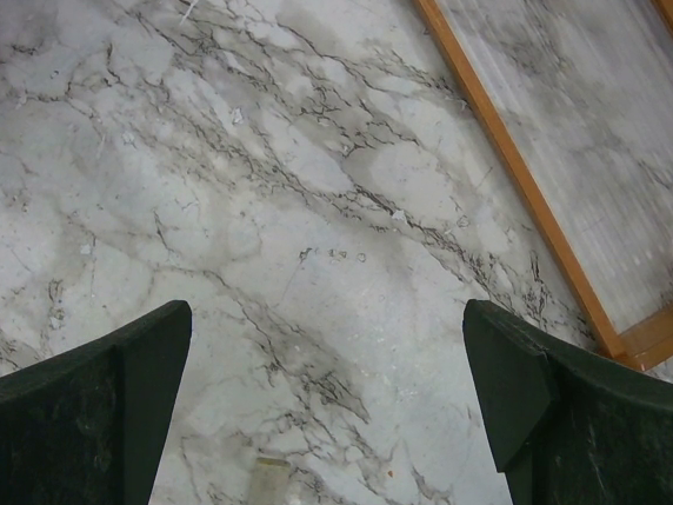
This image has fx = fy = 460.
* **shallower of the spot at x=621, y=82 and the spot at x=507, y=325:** The spot at x=507, y=325.
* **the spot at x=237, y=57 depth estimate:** 30.4 centimeters.
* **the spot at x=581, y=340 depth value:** 30.3 centimeters.
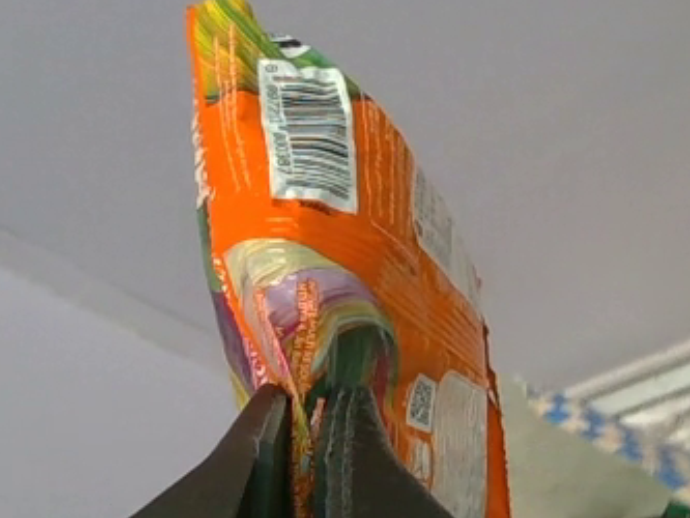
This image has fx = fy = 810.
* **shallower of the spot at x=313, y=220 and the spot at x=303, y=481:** The spot at x=303, y=481.
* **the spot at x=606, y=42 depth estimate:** 44.3 centimeters.
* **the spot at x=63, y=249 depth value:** 55.1 centimeters.
